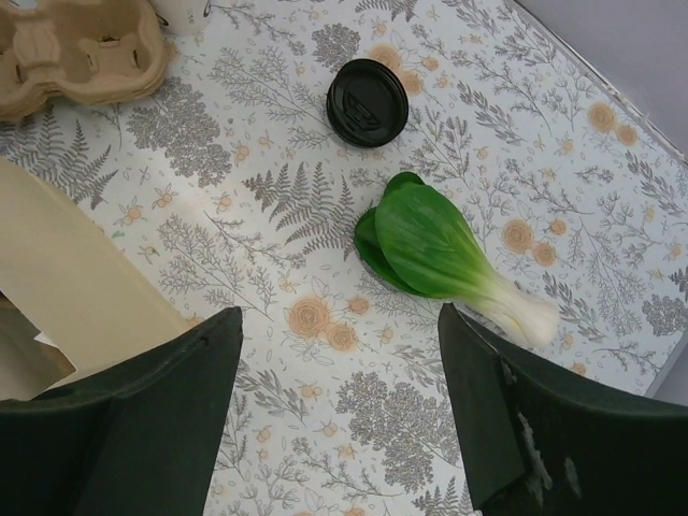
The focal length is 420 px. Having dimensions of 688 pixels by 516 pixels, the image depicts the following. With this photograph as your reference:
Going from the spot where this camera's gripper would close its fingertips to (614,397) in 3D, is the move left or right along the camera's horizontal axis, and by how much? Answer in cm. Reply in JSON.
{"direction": "right", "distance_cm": 4.9}

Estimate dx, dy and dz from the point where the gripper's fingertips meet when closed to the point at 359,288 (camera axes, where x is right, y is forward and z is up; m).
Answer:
(0.018, 0.318, -0.009)

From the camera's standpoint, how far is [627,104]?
21.62 inches

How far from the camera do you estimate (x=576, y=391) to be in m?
0.077

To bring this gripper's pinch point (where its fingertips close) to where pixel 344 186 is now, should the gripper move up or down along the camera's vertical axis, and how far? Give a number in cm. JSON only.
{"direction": "up", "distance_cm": 10.5}

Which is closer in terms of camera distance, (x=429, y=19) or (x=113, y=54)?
(x=113, y=54)

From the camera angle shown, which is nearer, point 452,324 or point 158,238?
point 452,324

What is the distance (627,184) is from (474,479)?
21.97 inches

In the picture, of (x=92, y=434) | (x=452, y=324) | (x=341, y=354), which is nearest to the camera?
(x=92, y=434)

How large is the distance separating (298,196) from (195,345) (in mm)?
374

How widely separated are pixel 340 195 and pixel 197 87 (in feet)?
0.647

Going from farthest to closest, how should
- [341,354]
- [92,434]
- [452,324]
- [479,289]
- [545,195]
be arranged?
1. [545,195]
2. [341,354]
3. [479,289]
4. [452,324]
5. [92,434]

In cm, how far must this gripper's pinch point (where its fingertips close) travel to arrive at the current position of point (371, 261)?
30.3

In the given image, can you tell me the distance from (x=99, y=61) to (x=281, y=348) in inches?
13.82

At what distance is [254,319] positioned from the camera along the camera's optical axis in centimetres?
44.6

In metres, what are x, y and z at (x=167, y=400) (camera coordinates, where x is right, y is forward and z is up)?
(-0.037, 0.087, -0.029)

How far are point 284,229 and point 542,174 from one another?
32.2 centimetres

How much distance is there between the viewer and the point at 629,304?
516 mm

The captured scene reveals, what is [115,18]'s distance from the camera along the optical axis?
41.6 centimetres

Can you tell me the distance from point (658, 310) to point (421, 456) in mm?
349

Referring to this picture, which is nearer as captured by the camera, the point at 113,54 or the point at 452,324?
the point at 452,324

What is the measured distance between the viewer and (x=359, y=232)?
0.441 meters

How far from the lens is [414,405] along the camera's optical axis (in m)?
0.462

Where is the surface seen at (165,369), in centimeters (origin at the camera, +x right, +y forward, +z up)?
(-3.8, 8.9, -2.3)

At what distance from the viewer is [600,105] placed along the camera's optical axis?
0.541m

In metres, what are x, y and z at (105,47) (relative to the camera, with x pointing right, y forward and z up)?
(-0.246, 0.431, 0.222)

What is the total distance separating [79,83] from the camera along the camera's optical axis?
1.321 ft
